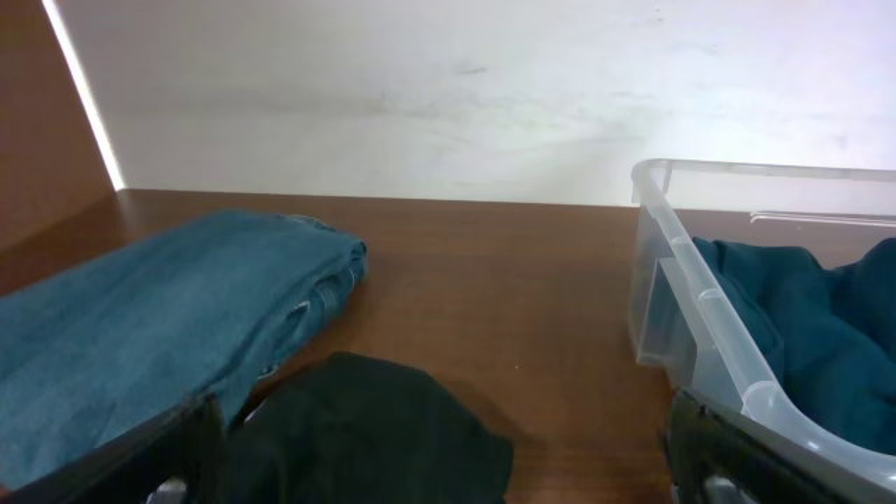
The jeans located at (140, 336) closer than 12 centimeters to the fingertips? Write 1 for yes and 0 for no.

0

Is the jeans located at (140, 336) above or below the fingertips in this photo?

above

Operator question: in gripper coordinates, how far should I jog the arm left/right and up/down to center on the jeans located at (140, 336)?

left by 20.2 centimeters, then down by 10.7 centimeters

